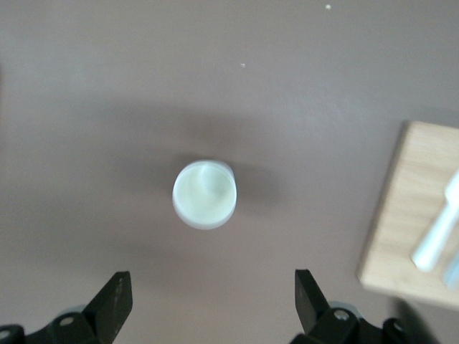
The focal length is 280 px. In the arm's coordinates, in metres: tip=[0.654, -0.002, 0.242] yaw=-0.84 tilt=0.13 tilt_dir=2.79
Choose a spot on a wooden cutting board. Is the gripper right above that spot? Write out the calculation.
Wooden cutting board: pixel (426, 160)
Where the gripper would land: (242, 184)
Offset right in the image ≈ 0.244 m
Offset up in the image ≈ 0.036 m
Image right, in the arm's axes = (cos(yaw), sin(yaw)) = (cos(-0.84), sin(-0.84)) = (0.667, -0.745)
Image up, in the arm's axes = (-sin(yaw), cos(yaw)) = (0.745, 0.667)
Move = offset right × image right + offset up × image up = 0.244 × (0.667, -0.745) + 0.036 × (0.745, 0.667) = (0.190, -0.158) m
Target = tip + move = (0.654, -0.002) + (0.190, -0.158) = (0.844, -0.160) m
Distance to move = √(0.190² + (-0.158)²) = 0.247 m
Lined up (within 0.02 m)? 0.247 ≥ 0.02, so no
